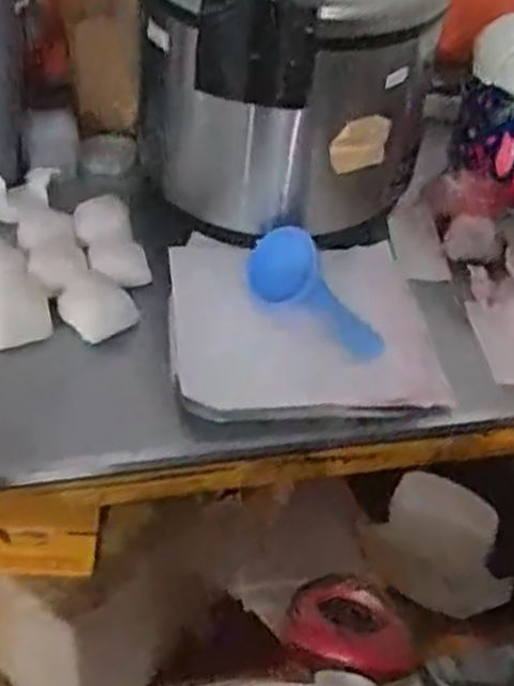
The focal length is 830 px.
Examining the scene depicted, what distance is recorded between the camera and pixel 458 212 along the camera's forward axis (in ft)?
3.746

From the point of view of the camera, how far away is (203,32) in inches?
34.33

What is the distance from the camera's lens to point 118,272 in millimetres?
1016

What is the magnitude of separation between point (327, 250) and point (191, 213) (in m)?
0.185

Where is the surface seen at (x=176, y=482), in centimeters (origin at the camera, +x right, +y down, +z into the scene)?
(-8.4, 14.5, 87.2)

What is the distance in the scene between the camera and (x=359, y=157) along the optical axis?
0.978 metres

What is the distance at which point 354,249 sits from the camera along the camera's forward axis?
107.7cm

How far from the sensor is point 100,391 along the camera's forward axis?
2.936 ft

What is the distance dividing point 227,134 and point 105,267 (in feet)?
0.717

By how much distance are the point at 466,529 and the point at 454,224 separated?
23.65 inches

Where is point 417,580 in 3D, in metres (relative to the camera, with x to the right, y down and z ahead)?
(0.281, 0.415, 1.487)

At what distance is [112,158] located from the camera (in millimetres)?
1163

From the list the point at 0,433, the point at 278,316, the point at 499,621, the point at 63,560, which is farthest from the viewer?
the point at 499,621

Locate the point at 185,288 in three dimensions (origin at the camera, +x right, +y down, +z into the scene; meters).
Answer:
(-0.084, -0.064, 0.969)

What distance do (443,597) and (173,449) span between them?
2.681 ft

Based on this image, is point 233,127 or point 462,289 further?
point 462,289

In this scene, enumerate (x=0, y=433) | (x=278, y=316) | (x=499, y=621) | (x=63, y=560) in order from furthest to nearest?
(x=499, y=621) > (x=63, y=560) > (x=278, y=316) > (x=0, y=433)

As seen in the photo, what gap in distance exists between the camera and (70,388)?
0.899m

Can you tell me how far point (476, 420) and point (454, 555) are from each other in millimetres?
647

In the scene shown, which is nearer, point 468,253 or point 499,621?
point 468,253

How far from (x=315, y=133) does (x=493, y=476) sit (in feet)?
2.420

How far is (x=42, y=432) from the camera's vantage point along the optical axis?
2.818ft
